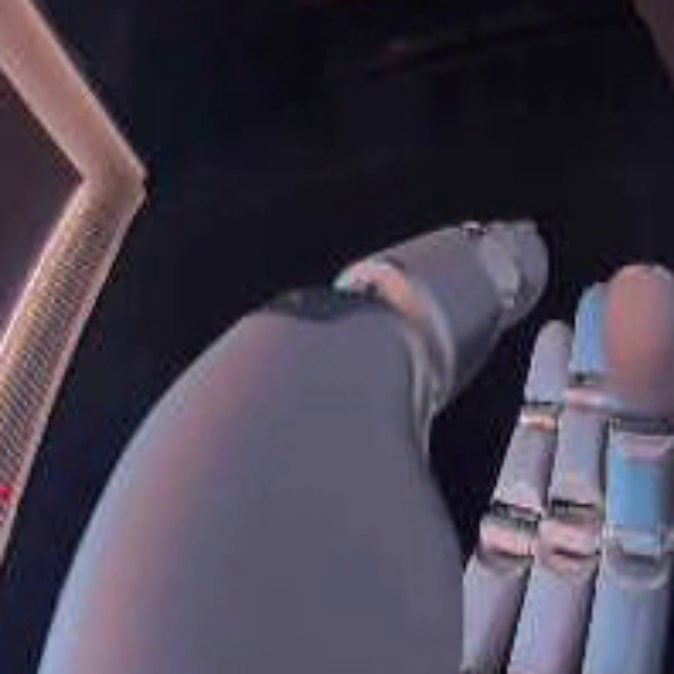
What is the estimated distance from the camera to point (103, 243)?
4.440 feet

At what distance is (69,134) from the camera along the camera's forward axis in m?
1.319

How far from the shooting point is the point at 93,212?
4.410 ft

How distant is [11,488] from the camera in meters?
1.078

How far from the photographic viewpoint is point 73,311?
126.4 cm

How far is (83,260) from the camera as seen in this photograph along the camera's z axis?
130.6 cm

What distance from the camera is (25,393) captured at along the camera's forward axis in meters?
1.143
